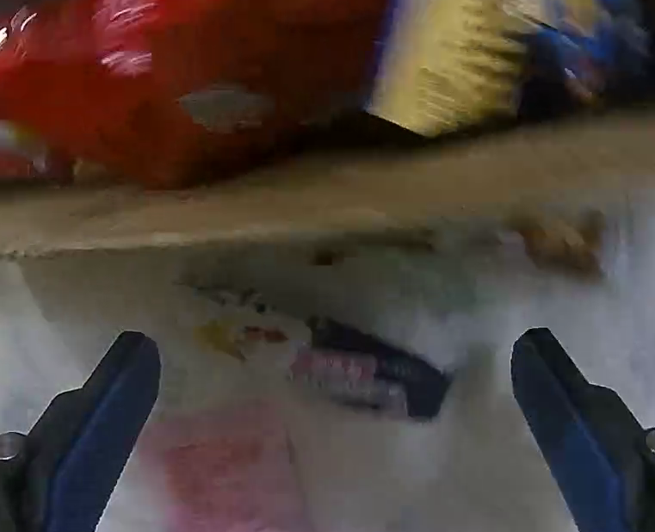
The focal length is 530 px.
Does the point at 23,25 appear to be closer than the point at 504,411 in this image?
Yes

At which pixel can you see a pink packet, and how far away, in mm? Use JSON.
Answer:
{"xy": [256, 529], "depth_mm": 159}

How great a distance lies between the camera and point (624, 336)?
5.10 inches

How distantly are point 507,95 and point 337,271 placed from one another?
80mm

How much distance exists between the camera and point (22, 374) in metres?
0.195

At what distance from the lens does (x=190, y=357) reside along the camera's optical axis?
17.2 centimetres

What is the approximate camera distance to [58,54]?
0.296ft

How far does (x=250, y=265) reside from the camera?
0.546ft

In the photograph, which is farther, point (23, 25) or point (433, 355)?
point (433, 355)

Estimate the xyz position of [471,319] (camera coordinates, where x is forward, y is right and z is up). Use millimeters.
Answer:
(144, 40, -16)

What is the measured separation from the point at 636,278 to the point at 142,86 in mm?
132

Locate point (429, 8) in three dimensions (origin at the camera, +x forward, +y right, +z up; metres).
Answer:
(0.086, 0.018, 0.046)

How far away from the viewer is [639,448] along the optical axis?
7.0cm

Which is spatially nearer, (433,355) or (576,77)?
(576,77)

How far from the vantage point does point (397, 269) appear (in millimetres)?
152

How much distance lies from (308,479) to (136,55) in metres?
0.128

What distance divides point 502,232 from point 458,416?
0.175 feet

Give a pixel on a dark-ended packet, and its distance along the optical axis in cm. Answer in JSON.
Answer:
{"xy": [358, 362], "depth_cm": 15.4}

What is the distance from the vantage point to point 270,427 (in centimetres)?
16.1
